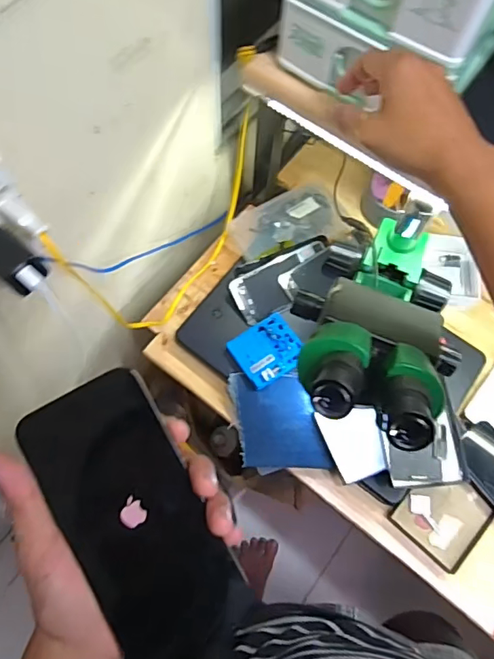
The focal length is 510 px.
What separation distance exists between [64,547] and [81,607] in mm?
33

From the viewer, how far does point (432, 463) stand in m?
0.658

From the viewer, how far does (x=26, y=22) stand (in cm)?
36.2

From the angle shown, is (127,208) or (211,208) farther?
(211,208)

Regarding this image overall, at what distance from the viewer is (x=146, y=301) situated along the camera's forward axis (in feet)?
2.709

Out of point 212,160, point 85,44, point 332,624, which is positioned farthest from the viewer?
point 212,160

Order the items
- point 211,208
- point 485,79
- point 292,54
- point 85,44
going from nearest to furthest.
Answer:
point 85,44, point 292,54, point 485,79, point 211,208

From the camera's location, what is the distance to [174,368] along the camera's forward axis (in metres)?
0.739

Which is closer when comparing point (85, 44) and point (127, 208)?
point (85, 44)

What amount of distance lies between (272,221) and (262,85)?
255 millimetres

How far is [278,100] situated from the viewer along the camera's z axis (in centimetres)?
55.4

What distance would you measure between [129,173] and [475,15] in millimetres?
370

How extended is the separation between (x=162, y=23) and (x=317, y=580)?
1.204 metres

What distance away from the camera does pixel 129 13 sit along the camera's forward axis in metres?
0.425

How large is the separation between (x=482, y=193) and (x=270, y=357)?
1.321 feet

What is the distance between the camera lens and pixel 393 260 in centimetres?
58.5

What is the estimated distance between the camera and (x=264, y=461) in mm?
690

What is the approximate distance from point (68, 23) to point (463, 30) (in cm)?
31.5

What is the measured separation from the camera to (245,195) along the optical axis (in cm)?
81.7

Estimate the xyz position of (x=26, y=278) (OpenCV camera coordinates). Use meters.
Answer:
(-0.164, -0.039, 0.367)

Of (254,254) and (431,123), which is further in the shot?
(254,254)

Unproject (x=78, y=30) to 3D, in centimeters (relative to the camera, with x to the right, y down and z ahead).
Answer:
(-14.0, -24.7, 40.3)

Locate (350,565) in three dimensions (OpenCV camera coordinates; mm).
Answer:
(238, 549, 1232)
